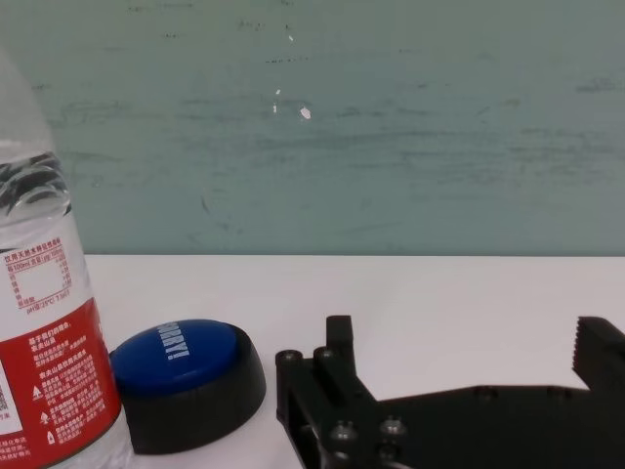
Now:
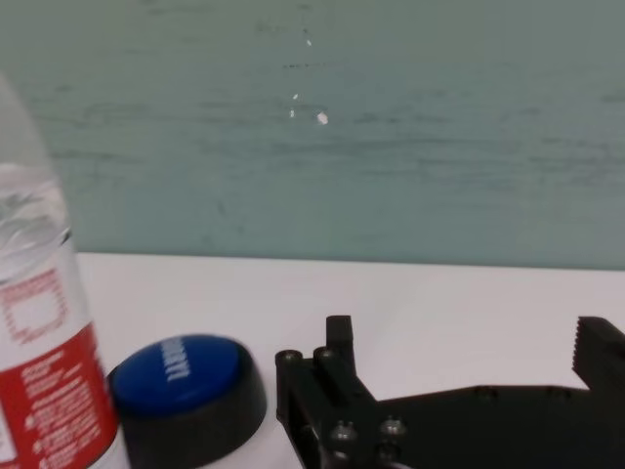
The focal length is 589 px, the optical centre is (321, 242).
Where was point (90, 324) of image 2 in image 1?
[93, 299]
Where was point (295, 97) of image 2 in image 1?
[278, 92]
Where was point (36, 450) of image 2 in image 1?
[44, 422]
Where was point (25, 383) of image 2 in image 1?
[31, 353]
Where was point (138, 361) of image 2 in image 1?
[135, 345]
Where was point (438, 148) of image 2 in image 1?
[421, 137]
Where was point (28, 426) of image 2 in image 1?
[35, 397]
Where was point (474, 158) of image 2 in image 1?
[455, 146]
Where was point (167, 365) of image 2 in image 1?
[166, 346]
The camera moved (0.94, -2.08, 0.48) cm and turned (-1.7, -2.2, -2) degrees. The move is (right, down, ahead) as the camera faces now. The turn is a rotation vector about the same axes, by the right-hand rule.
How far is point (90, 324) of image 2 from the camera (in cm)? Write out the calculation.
Same point in image 1: (93, 299)
Lens distortion: small
Without the rotation = (93, 299) rotated by (1.7, 2.2, 2) degrees = (118, 273)
Parallax in y = 273 - 324 = -51 px
Pixels from centre = 273 - 242 = 31 px
Depth = (focal length · move down - pixels from centre · move ahead) / parallax = (589 · (-2.08) - 31 · 0.48) / (-51) = (-1225.12 - 14.88) / (-51) = -1240 / (-51) = 24.3 cm
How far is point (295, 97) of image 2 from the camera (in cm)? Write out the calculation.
Same point in image 1: (278, 92)
Lens distortion: small
Without the rotation = (278, 92) rotated by (1.7, 2.2, 2) degrees = (306, 73)
Parallax in y = 73 - 97 = -24 px
Pixels from centre = 73 - 242 = -169 px
Depth = (focal length · move down - pixels from centre · move ahead) / parallax = (589 · (-2.08) - (-169) · 0.48) / (-24) = (-1225.12 - (-81.12)) / (-24) = -1144 / (-24) = 47.7 cm
